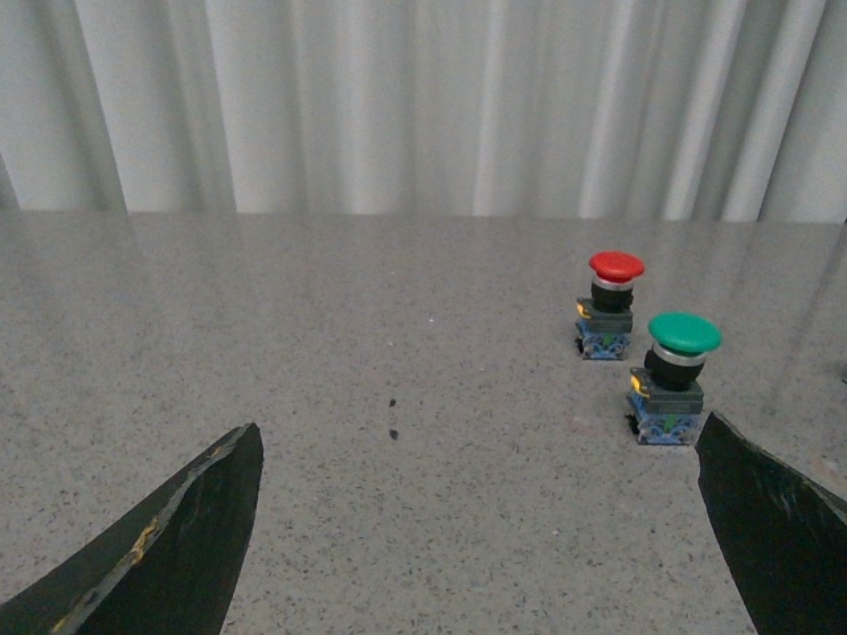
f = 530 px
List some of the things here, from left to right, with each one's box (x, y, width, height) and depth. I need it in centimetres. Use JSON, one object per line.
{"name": "red push button", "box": [589, 251, 56, 33], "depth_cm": 37.2}
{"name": "green push button", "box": [648, 312, 73, 44], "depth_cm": 29.5}

